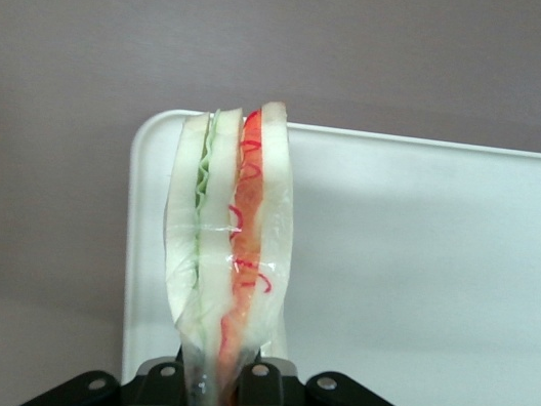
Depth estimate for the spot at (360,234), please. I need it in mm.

The spot at (360,234) sits about 304 mm away.

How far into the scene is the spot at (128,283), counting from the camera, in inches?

It's 11.8 in away.

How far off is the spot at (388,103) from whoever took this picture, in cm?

28.7 cm from the camera.

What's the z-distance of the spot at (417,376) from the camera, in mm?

Close to 330 mm.

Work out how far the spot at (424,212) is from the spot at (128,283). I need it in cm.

Around 23.1 cm.

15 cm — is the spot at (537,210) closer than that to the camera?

No.

